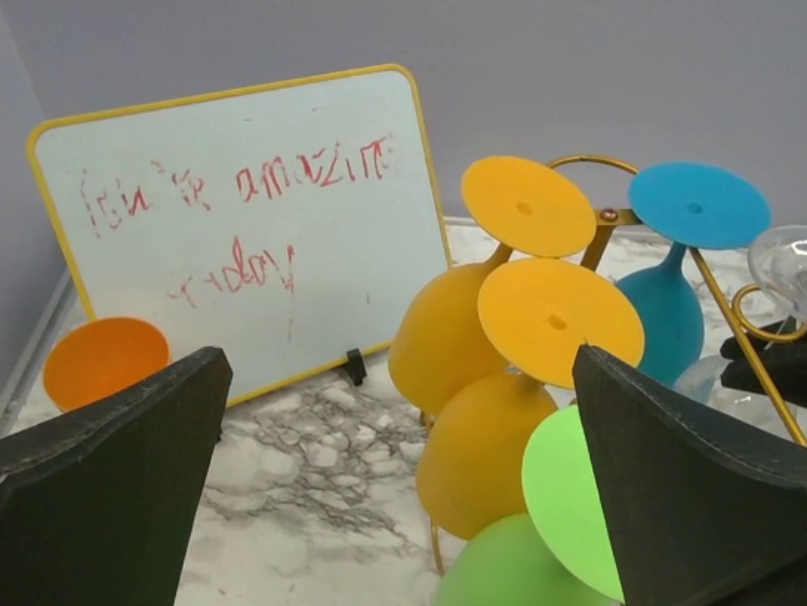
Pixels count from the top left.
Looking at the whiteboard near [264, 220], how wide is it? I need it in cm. I'd put it at 34.8 cm.
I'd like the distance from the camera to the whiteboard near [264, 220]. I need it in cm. About 54.1 cm from the camera.
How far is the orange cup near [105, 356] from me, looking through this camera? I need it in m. I'd say 0.441 m.
